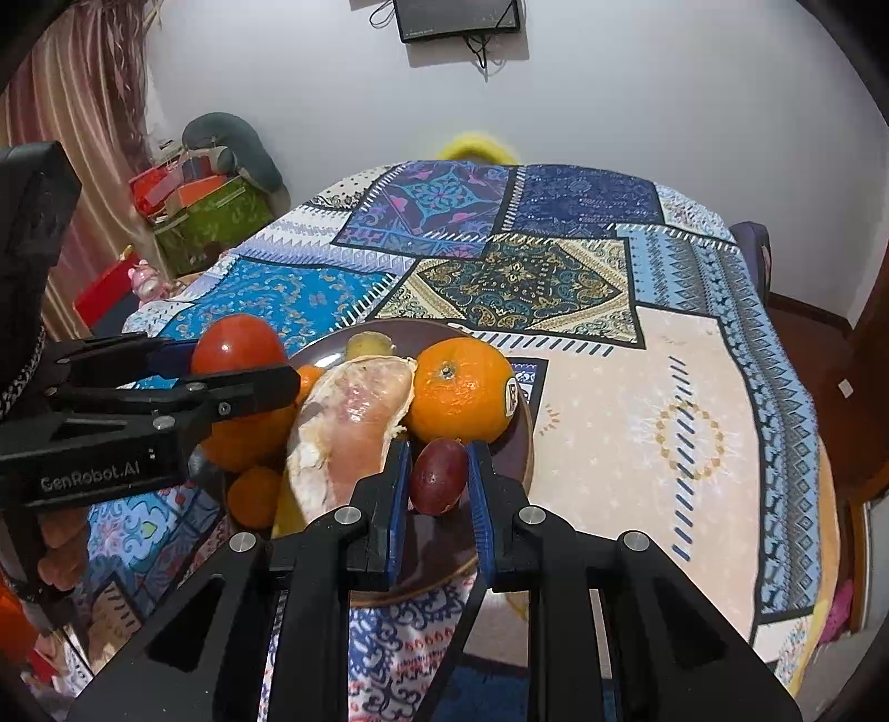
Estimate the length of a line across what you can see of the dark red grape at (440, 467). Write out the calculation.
Real size ~ 2.7 cm
Edges: (432, 516), (445, 439)
Size in pixels = sqrt((445 - 432)**2 + (516 - 439)**2) = 78 px
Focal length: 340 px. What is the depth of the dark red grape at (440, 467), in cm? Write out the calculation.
Depth = focal length * real size / size in pixels = 340 * 2.7 / 78 = 11.8 cm
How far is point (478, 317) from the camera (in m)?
0.285
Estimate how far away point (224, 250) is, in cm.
96.0
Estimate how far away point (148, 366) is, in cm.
12.3
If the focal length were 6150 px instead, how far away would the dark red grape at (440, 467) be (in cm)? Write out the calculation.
Depth = focal length * real size / size in pixels = 6150 * 2.7 / 78 = 212.9 cm
